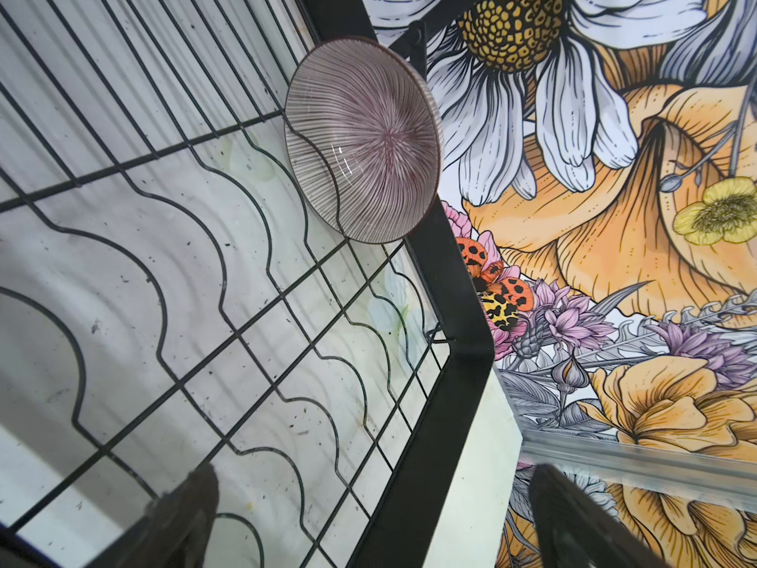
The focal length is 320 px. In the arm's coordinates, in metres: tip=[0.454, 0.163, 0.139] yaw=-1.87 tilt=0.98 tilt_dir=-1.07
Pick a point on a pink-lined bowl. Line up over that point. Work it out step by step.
Pink-lined bowl: pixel (362, 137)
Spot straight below the gripper: (214, 426)
Gap right in the picture ≈ 0.074 m
Gap up in the picture ≈ 0.184 m
Picture right, in the arm's axes = (cos(yaw), sin(yaw)) = (cos(-1.87), sin(-1.87)) = (-0.295, -0.956)
Picture up, in the arm's axes = (-sin(yaw), cos(yaw)) = (0.956, -0.295)
Move = gap right × picture right + gap up × picture up = 0.074 × (-0.295, -0.956) + 0.184 × (0.956, -0.295) = (0.154, -0.125) m
New position = tip + move = (0.454, 0.163) + (0.154, -0.125) = (0.608, 0.038) m
Distance to move = √(0.154² + (-0.125)²) = 0.198 m
Lined up before the move (within 0.02 m)? 0.198 ≥ 0.02, so no
